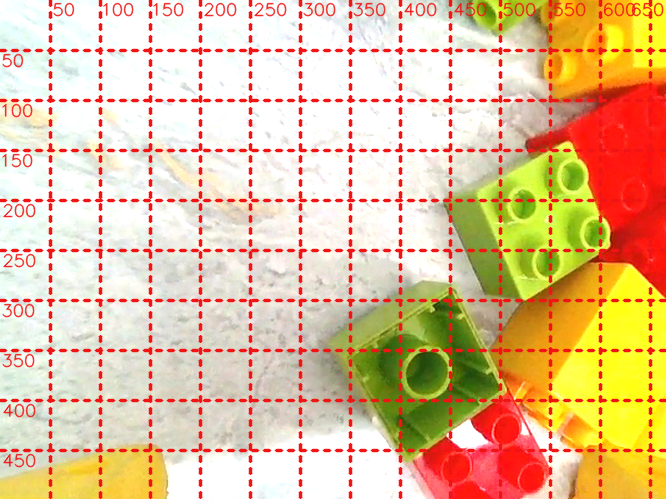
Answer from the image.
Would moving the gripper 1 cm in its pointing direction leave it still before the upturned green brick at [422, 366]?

Yep.

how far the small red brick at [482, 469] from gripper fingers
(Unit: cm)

4.8

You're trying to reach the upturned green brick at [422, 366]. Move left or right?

right

